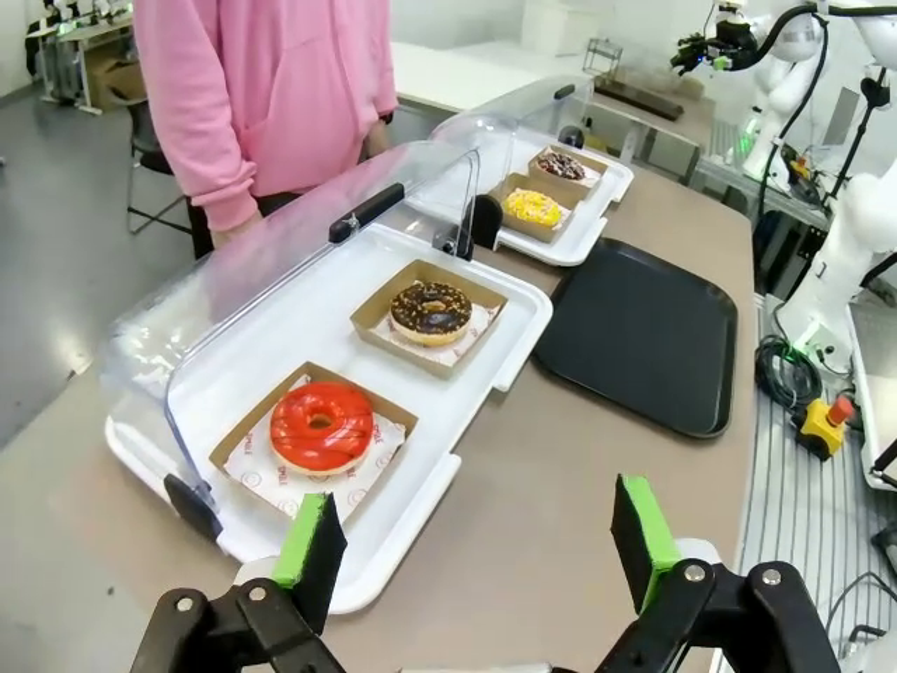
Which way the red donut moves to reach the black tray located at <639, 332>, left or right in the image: right.
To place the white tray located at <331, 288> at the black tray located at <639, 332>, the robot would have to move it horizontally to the right in the image.
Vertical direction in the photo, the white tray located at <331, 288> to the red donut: down.
